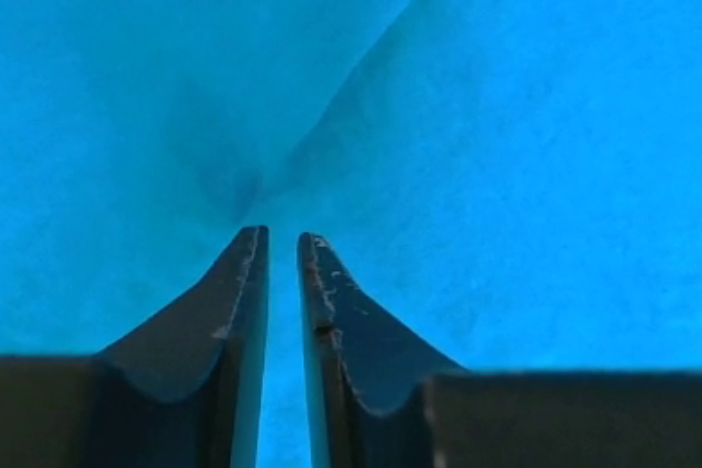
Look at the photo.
Input: Whether the blue cloth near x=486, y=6 is to the gripper's right. (yes/no)
Output: Yes
